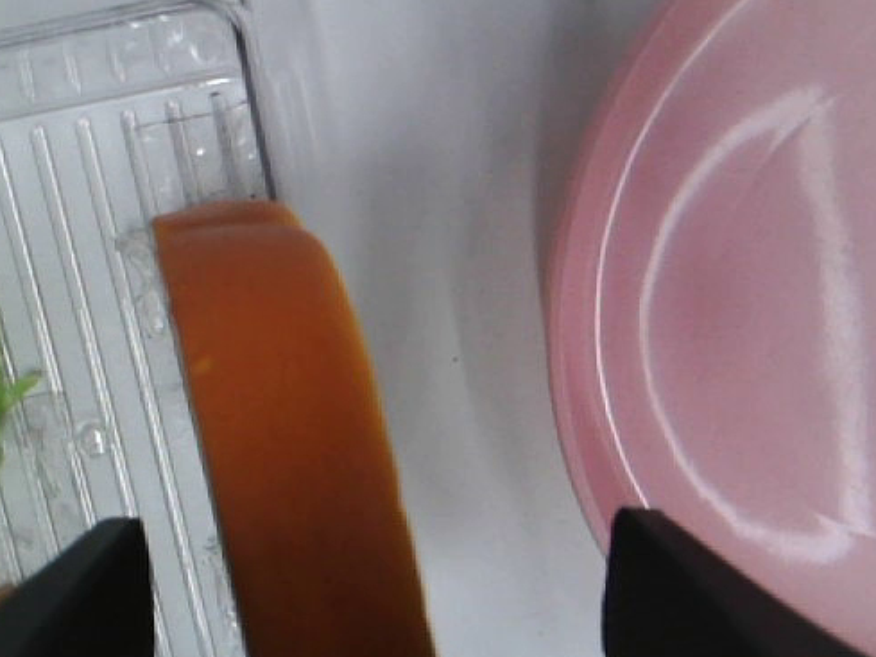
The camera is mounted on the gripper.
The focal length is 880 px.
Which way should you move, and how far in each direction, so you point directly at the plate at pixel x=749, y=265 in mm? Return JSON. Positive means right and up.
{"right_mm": 89, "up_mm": 16}
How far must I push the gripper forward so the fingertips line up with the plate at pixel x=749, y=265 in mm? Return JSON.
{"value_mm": 97}
